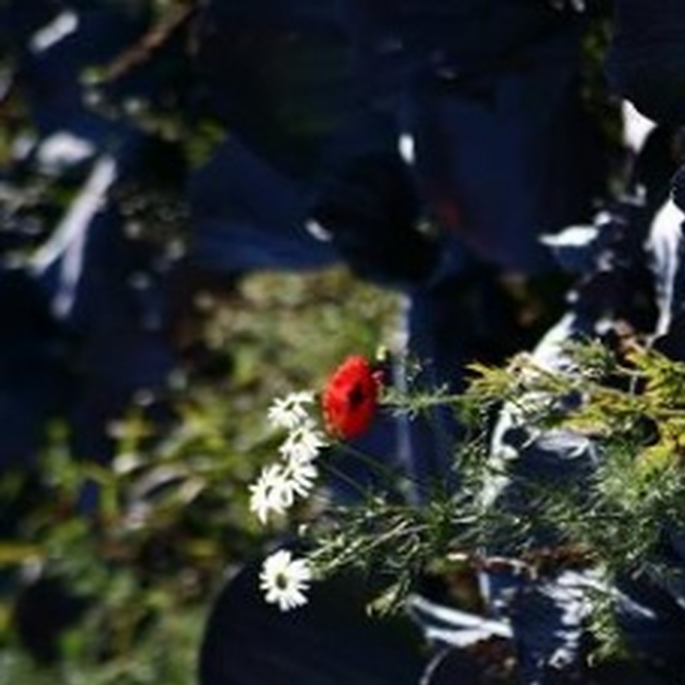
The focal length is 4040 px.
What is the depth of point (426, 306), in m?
3.014
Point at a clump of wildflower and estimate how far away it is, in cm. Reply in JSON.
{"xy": [291, 460], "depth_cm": 234.3}
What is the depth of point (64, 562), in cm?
386.2
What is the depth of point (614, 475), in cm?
233.9
